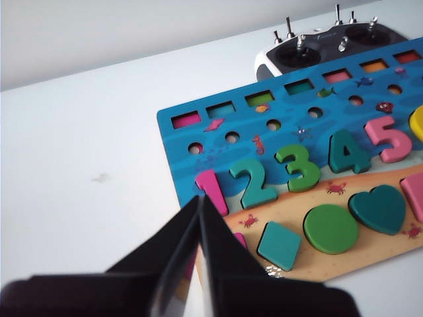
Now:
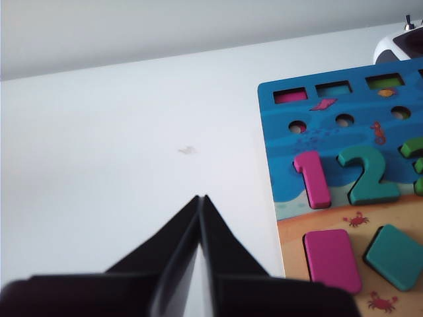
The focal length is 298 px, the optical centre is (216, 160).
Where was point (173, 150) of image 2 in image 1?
[86, 181]
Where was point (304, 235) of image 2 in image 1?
hidden
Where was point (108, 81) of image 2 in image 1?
[3, 113]
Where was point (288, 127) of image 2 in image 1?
[188, 149]
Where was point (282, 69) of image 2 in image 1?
[182, 82]
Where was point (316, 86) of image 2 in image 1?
[207, 109]
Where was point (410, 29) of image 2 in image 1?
[279, 43]
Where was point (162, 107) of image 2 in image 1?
[68, 136]
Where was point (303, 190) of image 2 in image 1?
hidden
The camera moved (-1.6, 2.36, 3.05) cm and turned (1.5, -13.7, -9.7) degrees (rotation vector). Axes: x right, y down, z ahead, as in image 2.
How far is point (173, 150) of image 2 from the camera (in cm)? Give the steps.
Same point in image 1: (86, 181)
Lens distortion: small
Without the rotation = (86, 181) rotated by (-1.5, 13.7, 9.7) degrees = (162, 172)
Disparity in y = 172 - 150 = 22 px
Pixels from centre = 172 - 160 = 12 px
Depth = (focal length · move down - pixels from centre · move ahead) / disparity = (298 · 2.36 - 12 · 3.05) / 22 = (703.28 - 36.6) / 22 = 666.68 / 22 = 30.3 cm
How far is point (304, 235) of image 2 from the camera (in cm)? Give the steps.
Same point in image 1: hidden, so can't triangulate
Depth by eye ≈ 17.7 cm
